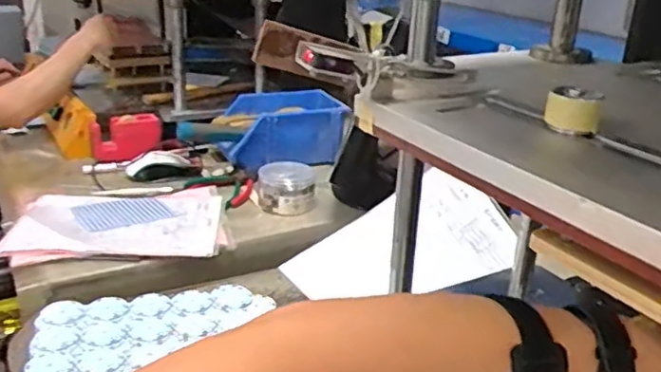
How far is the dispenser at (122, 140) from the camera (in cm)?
129.3
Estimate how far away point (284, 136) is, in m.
1.26
